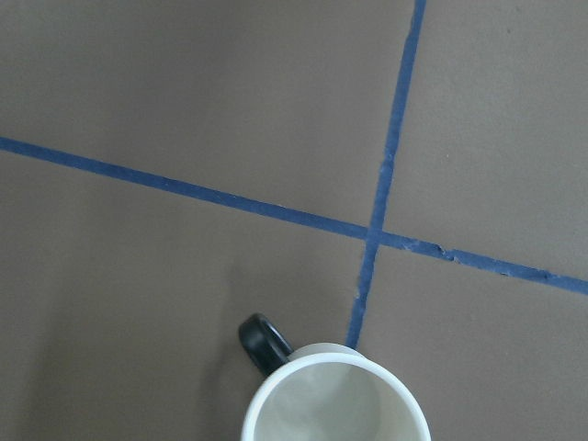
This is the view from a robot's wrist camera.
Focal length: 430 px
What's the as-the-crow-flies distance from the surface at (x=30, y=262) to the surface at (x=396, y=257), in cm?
about 27.1 cm
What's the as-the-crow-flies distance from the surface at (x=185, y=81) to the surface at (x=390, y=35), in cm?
about 16.7 cm
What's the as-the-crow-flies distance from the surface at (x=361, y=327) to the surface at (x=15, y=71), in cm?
about 33.8 cm
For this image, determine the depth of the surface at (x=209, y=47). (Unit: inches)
about 13.5 in
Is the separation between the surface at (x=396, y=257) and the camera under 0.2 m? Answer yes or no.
no
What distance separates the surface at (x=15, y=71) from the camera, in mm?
about 342 mm
